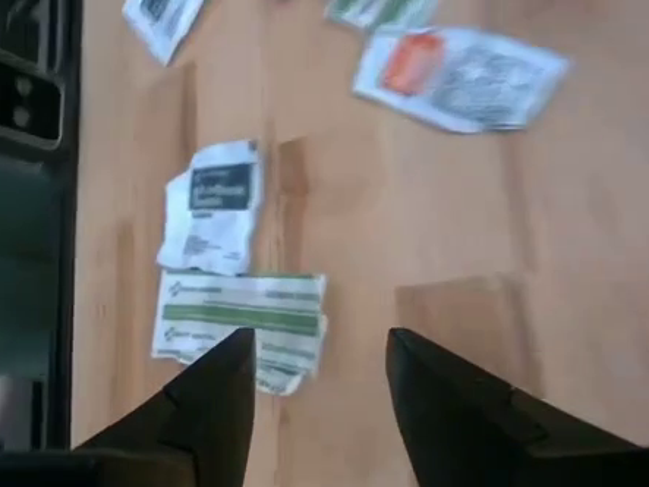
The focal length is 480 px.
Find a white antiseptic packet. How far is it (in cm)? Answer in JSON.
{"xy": [217, 191], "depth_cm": 20.2}
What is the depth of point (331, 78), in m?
0.181
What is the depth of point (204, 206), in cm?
20.5
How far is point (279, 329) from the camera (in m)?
0.176
